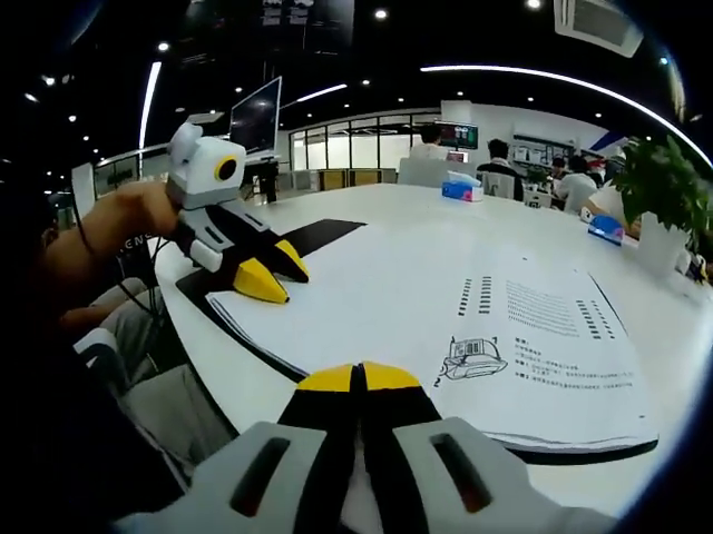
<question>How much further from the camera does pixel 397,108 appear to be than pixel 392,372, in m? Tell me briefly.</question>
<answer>by 4.76 m</answer>
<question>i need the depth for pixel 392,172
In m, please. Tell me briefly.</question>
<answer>About 5.42 m.</answer>
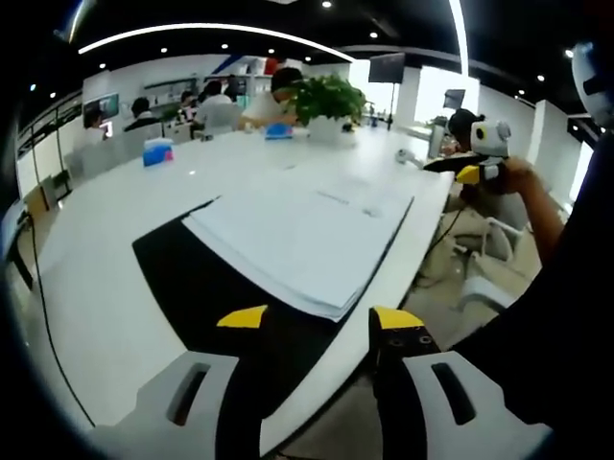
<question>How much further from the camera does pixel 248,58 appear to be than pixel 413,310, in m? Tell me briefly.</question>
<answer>by 3.55 m</answer>
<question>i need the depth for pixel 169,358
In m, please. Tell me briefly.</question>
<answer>About 0.12 m.</answer>
